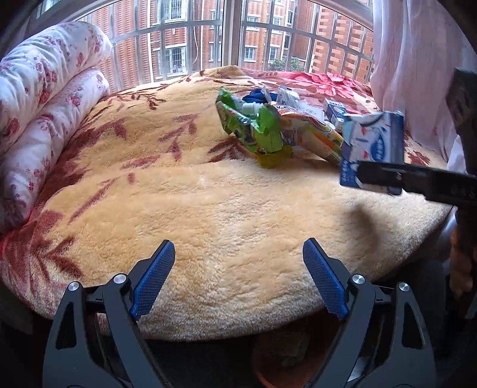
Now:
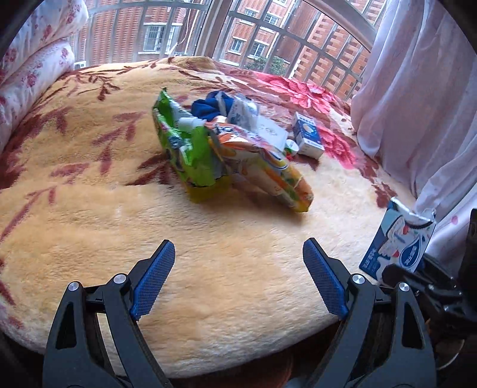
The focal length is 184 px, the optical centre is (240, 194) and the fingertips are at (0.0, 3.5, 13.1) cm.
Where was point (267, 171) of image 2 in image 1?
[317, 135]
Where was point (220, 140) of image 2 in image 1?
[280, 113]
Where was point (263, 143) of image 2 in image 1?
[310, 115]
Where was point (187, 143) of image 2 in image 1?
[253, 121]
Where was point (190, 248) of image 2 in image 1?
[270, 198]
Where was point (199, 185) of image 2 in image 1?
[268, 151]
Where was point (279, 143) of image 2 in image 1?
[319, 119]
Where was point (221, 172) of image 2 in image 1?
[283, 142]
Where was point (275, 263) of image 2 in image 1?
[339, 202]
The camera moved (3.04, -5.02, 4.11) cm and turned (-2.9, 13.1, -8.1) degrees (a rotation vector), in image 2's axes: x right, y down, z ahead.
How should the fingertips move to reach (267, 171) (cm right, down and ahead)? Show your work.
Same point in image 1: (317, 135)
Lens distortion: too large to triangulate
Depth by eye ≈ 17.8 cm
Right of the camera = (x − centre x) × depth ÷ focal length = (267 − 240) × 17.8 ÷ 184 = 2.6 cm
Down from the camera = (y − centre y) × depth ÷ focal length = (171 − 194) × 17.8 ÷ 184 = -2.2 cm
From the fingertips = (right, down, depth) − fingertips = (2.6, -2.2, 17.8) − (0.0, 3.5, 13.1) = (2.6, -5.7, 4.7) cm
Would closing now pinch that exact spot? no
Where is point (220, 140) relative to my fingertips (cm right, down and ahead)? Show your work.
Same point in image 1: (280, 113)
Lens distortion: too large to triangulate
Depth by eye ≈ 15.2 cm
Right of the camera = (x − centre x) × depth ÷ focal length = (220 − 240) × 15.2 ÷ 184 = -1.7 cm
Down from the camera = (y − centre y) × depth ÷ focal length = (140 − 194) × 15.2 ÷ 184 = -4.5 cm
From the fingertips = (right, down, depth) − fingertips = (-1.7, -4.5, 15.2) − (0.0, 3.5, 13.1) = (-1.7, -8.0, 2.1) cm
Would closing now pinch that exact spot? no
